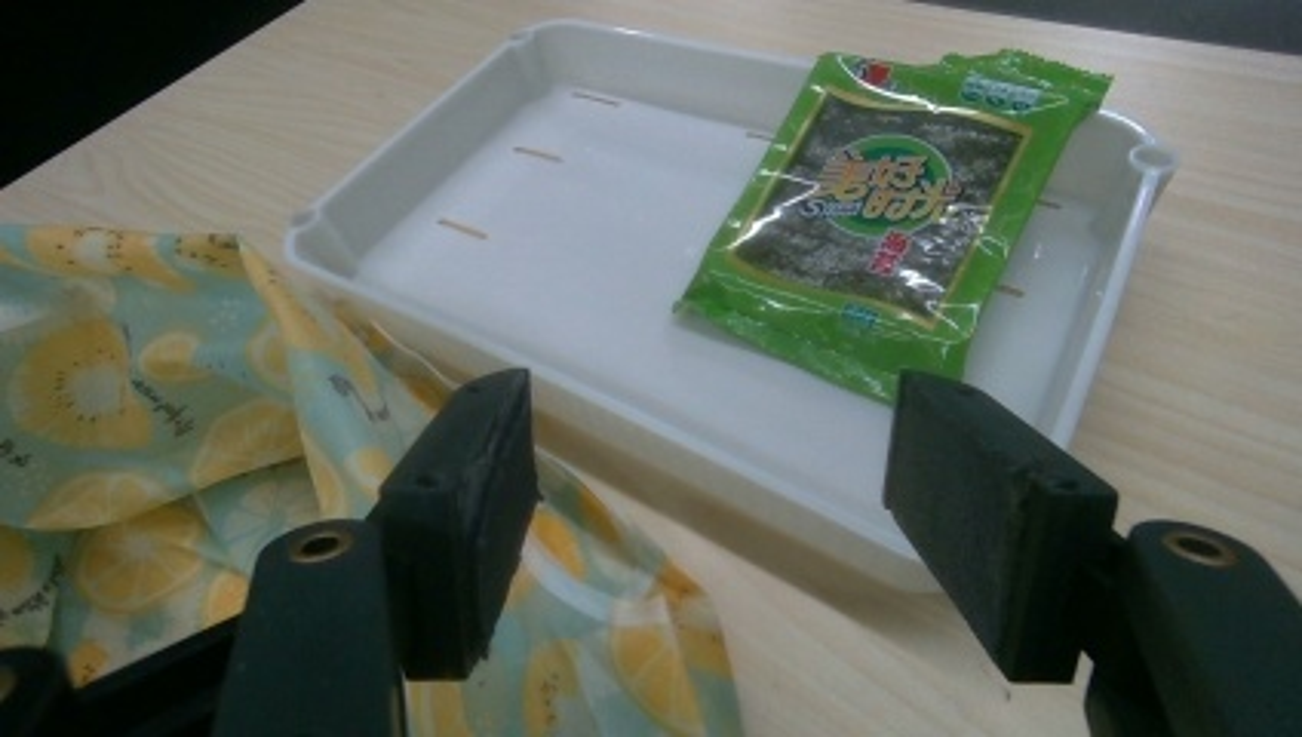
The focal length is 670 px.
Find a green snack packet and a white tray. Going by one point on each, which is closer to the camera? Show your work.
Green snack packet: pixel (864, 237), depth ≈ 25.5 cm
White tray: pixel (508, 237), depth ≈ 32.7 cm
Compare the depths: 25.5 < 32.7
Closer to the camera: green snack packet
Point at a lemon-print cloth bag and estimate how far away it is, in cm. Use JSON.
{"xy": [213, 409], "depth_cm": 21.7}
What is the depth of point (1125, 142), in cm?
25.4
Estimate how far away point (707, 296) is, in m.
0.270
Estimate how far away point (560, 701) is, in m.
0.182
